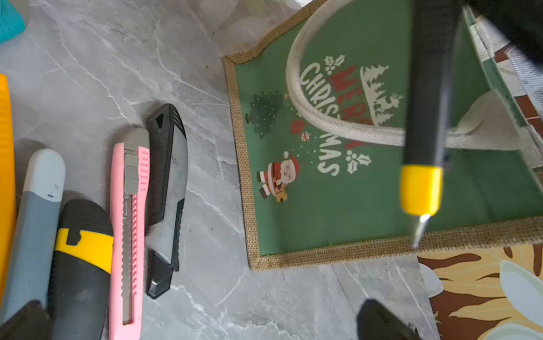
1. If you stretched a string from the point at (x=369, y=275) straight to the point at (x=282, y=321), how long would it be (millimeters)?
241 millimeters.
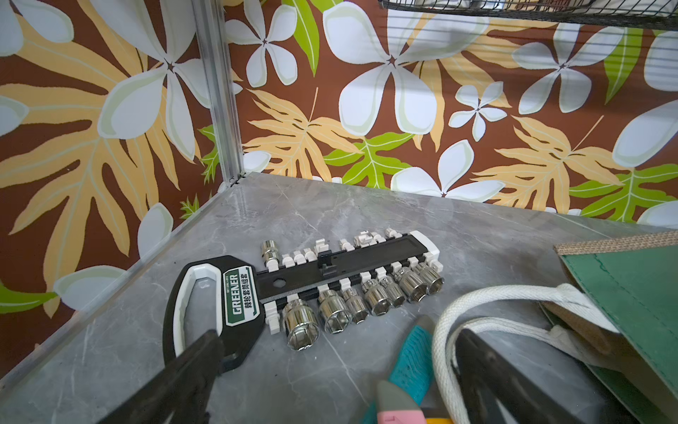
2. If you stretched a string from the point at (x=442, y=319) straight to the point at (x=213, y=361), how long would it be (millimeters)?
189 millimeters.
